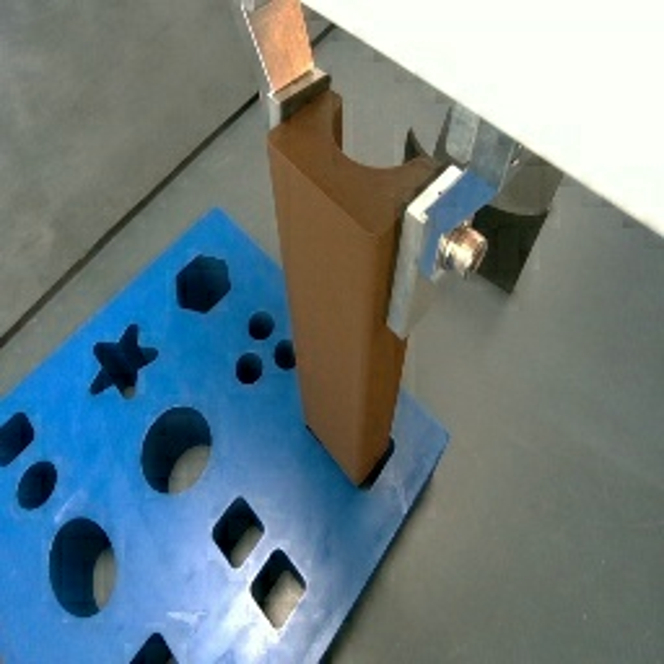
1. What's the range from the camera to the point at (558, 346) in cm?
33.5 cm
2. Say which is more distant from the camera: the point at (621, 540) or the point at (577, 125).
the point at (621, 540)
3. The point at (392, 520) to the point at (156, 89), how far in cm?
37.9 cm
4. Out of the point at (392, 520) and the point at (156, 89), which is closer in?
the point at (392, 520)
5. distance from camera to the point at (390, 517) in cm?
23.1 cm
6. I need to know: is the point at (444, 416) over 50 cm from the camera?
no
